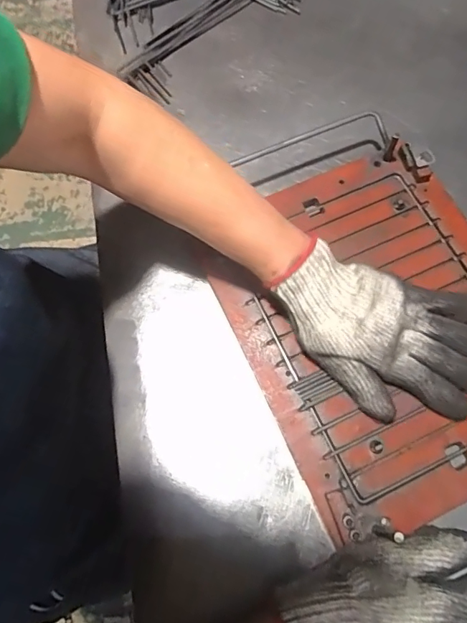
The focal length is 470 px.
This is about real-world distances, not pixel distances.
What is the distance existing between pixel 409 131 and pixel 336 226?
5.96 inches

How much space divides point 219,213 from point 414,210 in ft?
0.698

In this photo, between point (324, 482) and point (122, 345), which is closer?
point (324, 482)

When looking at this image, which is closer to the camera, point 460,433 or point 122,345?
point 460,433

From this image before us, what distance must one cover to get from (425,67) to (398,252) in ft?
0.807

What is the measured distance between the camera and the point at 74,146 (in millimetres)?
295

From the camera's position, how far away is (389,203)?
45.0cm

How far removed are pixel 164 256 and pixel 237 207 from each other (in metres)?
0.127

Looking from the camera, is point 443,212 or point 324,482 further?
point 443,212

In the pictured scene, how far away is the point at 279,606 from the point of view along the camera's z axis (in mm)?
315

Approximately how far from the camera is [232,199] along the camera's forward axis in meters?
0.340

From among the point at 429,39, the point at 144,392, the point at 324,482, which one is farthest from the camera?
the point at 429,39

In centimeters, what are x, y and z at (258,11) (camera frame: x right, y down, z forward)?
(3.1, -36.6, 55.8)

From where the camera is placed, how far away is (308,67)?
1.752 ft

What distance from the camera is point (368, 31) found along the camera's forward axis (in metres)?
0.550

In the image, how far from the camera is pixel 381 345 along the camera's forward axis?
0.362 m

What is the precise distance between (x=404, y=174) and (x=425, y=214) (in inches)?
1.86

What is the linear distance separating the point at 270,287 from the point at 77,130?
0.176 metres

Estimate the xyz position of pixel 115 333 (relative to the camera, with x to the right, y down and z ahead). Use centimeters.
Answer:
(-10.6, 1.8, 42.8)

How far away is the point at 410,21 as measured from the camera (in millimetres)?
550

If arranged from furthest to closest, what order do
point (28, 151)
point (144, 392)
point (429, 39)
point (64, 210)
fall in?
1. point (64, 210)
2. point (429, 39)
3. point (144, 392)
4. point (28, 151)

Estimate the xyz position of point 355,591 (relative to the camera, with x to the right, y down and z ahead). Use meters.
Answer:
(0.076, 0.173, 0.303)

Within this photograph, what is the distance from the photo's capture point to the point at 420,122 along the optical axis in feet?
1.628
